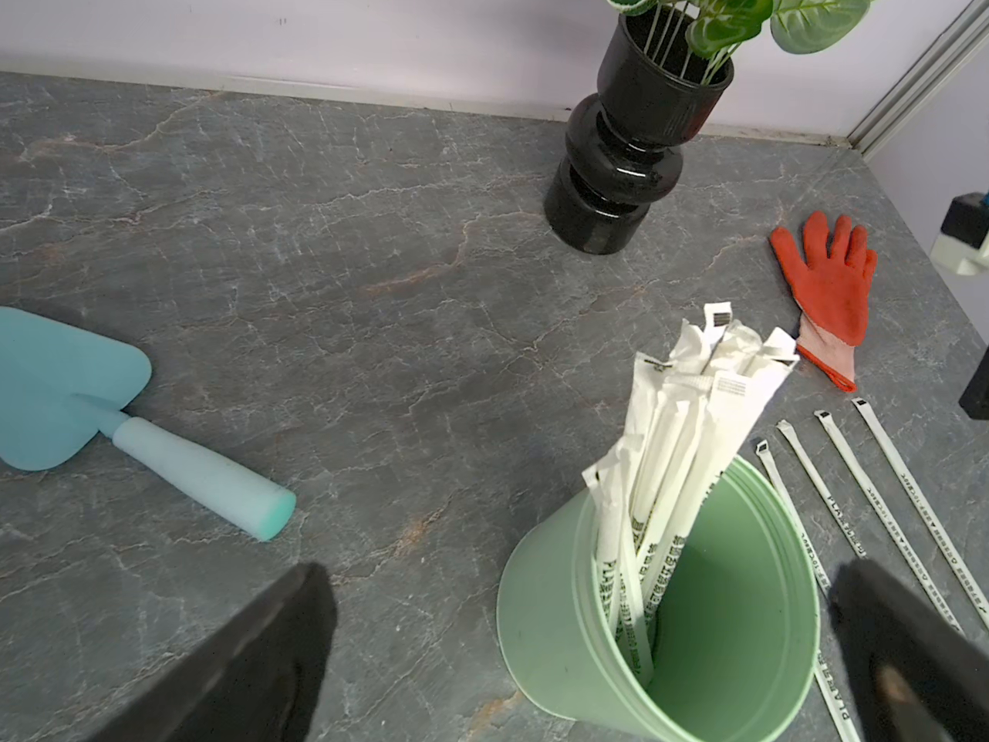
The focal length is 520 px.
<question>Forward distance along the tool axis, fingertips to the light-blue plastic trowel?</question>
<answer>17.3cm</answer>
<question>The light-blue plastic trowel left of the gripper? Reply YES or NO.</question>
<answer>YES</answer>
